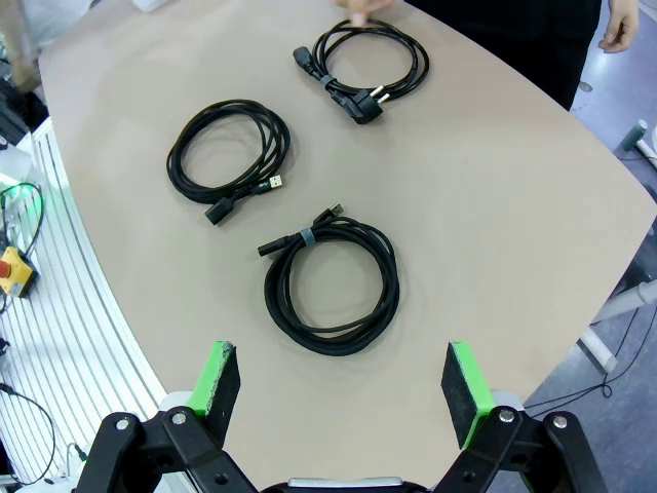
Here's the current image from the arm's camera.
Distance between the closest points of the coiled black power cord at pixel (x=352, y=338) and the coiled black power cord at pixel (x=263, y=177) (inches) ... 2
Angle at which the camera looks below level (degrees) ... 69
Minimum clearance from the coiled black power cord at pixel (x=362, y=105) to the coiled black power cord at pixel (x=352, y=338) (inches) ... 4
